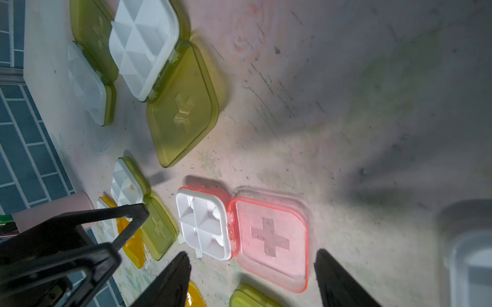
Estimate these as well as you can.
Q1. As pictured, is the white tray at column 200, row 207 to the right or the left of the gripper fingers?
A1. left

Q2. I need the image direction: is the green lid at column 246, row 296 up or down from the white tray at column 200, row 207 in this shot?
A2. down

